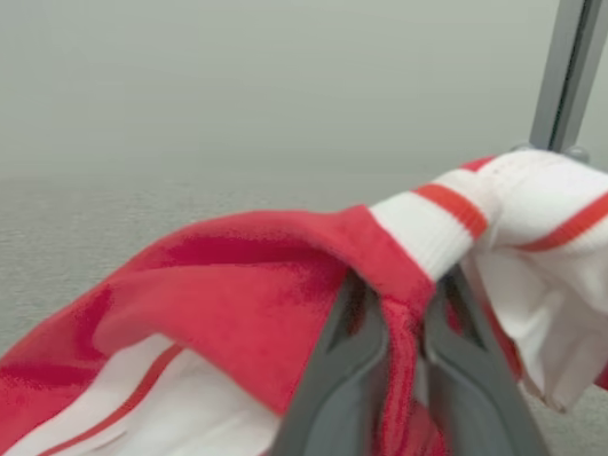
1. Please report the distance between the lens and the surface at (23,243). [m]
Roughly 0.369 m
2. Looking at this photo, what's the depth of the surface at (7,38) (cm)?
Roughly 71.1 cm
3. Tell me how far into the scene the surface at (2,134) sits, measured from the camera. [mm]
Roughly 788 mm
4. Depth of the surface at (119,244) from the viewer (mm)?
Roughly 358 mm
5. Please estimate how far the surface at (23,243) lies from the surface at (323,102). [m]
Roughly 0.430 m
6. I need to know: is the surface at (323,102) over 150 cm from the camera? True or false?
False
